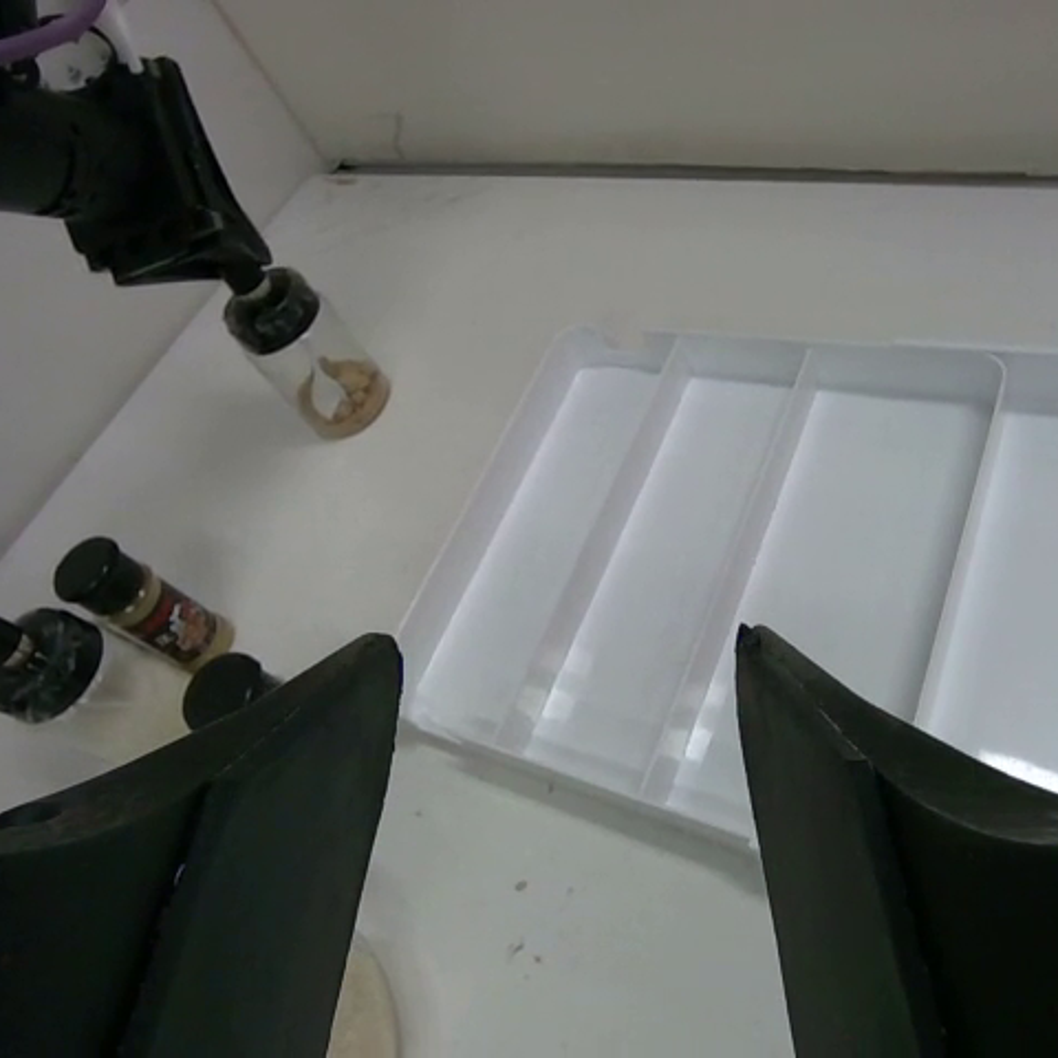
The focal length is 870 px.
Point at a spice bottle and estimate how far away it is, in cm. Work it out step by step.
Location: (95, 578)
Endpoints: (128, 634), (159, 578)
Apparent size = sqrt((159 - 128)^2 + (634 - 578)^2) = 64 px
True size ≈ 3.5 cm
Depth = focal length * true size / apparent size = 870 * 3.5 / 64 = 47.6 cm
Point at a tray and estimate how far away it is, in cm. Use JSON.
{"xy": [948, 519], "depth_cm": 43.0}
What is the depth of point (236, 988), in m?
0.083
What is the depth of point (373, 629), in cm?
51.8
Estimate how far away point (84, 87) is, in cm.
40.1
